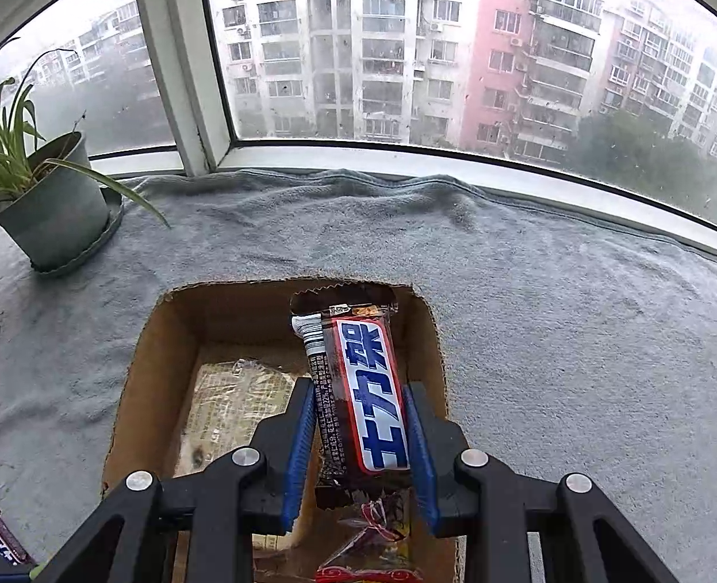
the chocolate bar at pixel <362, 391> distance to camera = 10.8 centimetres.
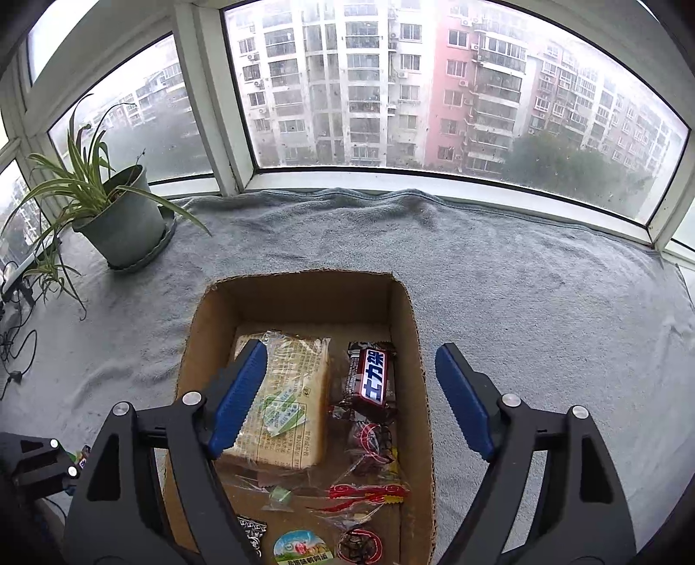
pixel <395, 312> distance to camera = 22.0 centimetres.
